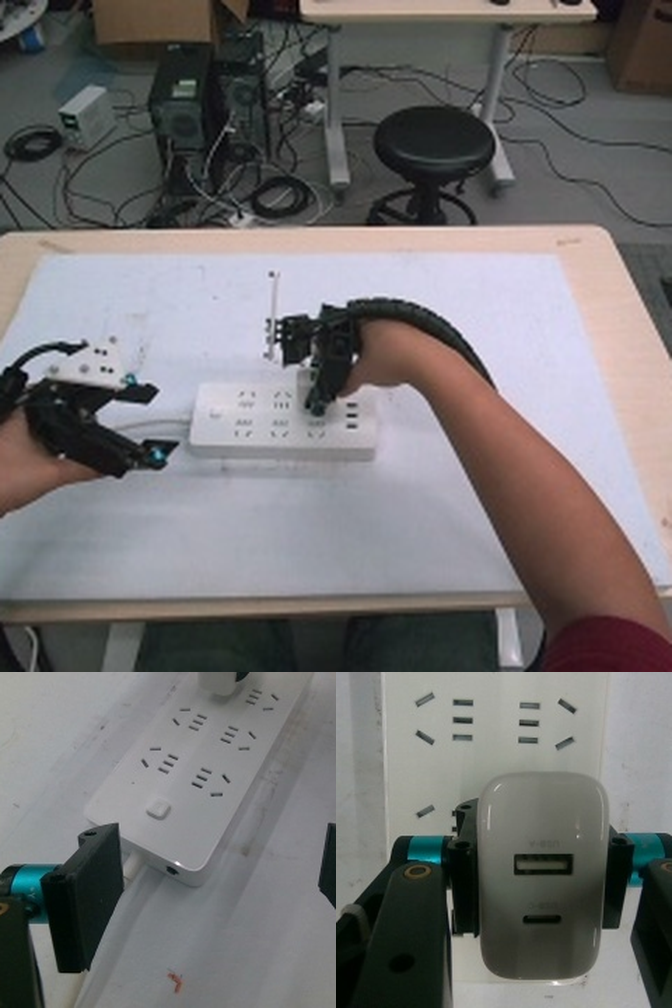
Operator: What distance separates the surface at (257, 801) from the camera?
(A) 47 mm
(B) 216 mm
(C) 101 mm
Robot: B
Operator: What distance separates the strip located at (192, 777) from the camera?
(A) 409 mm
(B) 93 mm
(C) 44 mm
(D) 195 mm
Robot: D
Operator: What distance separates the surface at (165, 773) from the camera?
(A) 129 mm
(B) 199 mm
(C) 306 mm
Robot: B
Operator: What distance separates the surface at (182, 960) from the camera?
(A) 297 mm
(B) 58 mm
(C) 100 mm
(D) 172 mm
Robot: D
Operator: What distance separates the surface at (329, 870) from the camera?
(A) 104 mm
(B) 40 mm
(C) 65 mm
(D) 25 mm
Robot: A
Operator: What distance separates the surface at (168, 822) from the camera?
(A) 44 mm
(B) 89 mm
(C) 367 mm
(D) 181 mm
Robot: D
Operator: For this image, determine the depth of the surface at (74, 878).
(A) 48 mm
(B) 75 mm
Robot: B
